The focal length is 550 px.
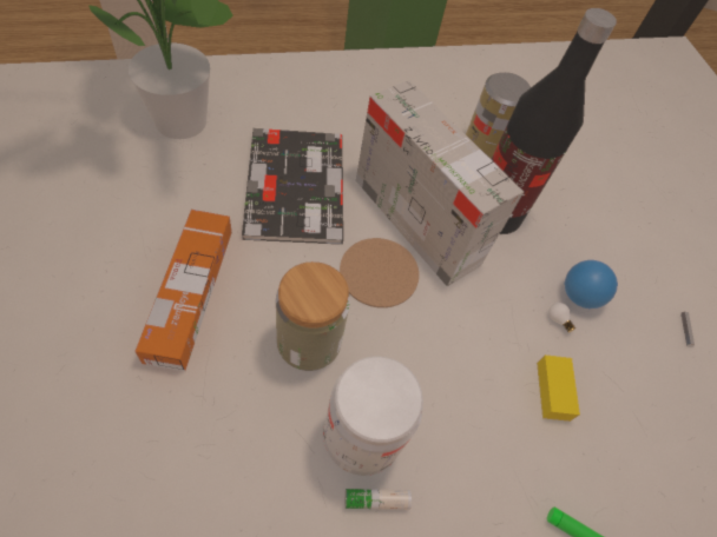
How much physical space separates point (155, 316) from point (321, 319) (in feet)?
0.655

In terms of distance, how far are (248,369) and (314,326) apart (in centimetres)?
13.2

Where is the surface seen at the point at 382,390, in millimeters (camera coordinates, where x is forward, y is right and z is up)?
(481, 21, -108)

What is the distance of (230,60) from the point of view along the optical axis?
0.874 meters

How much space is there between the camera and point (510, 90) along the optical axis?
72.5 cm

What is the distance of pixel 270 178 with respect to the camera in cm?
74.2

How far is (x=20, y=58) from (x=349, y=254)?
2.072 metres

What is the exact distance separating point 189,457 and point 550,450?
38.4 cm

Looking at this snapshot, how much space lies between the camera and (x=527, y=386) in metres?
0.636

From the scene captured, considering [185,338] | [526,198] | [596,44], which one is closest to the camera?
[596,44]

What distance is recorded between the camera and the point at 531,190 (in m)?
0.672

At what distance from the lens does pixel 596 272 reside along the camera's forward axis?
659 millimetres

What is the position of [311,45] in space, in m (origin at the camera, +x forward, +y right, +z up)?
(2.362, -0.200, 0.960)

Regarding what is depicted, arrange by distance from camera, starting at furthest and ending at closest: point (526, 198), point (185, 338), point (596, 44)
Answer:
1. point (526, 198)
2. point (185, 338)
3. point (596, 44)

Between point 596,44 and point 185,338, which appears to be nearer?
point 596,44

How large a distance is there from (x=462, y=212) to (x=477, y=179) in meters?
0.038

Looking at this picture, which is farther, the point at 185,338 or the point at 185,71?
the point at 185,71

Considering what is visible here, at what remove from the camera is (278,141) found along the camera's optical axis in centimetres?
77.9

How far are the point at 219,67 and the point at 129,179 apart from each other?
0.254 m

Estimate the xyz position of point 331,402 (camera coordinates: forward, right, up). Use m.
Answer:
(0.490, -0.024, -0.120)

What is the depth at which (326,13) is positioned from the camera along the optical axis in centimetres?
249.2

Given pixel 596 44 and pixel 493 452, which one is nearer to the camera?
pixel 596 44

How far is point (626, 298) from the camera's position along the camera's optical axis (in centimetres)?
71.9
